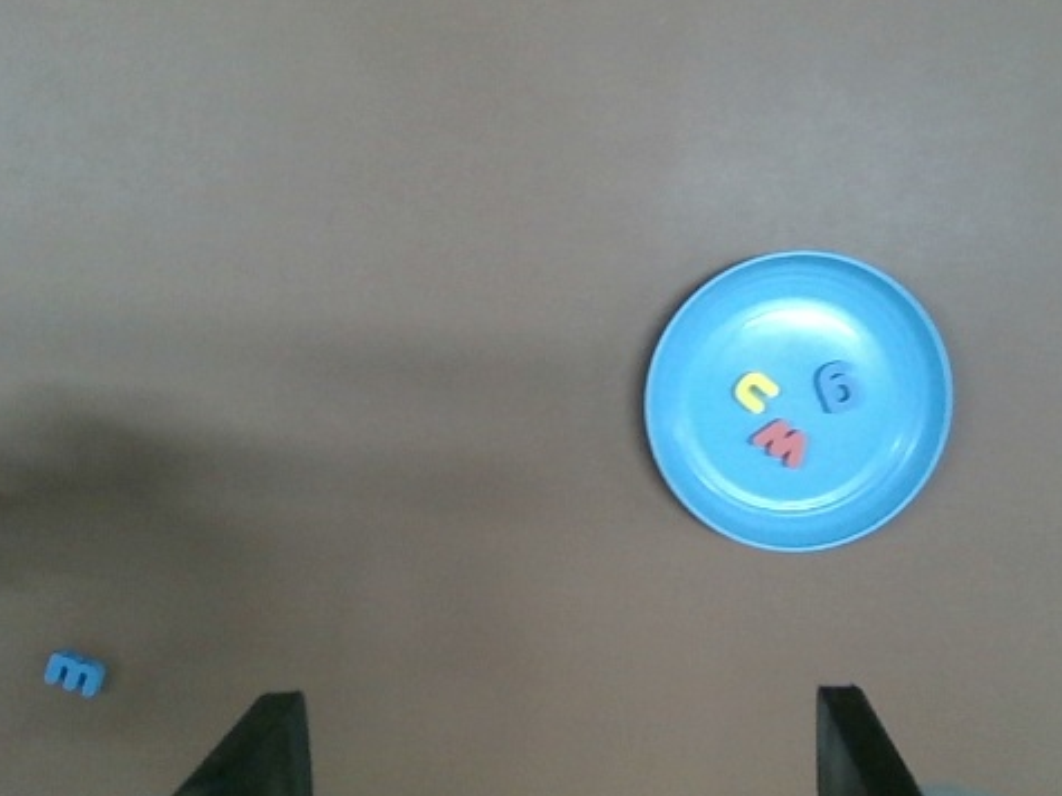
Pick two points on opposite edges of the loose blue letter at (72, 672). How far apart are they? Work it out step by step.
Physical span ≈ 4.1 cm
Opposite edges: (48, 665), (104, 682)
Apparent span = sqrt((104 - 48)^2 + (682 - 665)^2) = 59 px
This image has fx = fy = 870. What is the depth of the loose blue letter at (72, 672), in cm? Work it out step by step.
Distance = focal length * physical span / apparent span = 870 * 4.1 / 59 = 60.5 cm
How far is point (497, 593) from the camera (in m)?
0.604
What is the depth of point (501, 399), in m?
0.584
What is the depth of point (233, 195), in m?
0.566
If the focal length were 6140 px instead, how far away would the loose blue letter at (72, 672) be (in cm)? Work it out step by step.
Distance = focal length * physical span / apparent span = 6140 * 4.1 / 59 = 426.7 cm
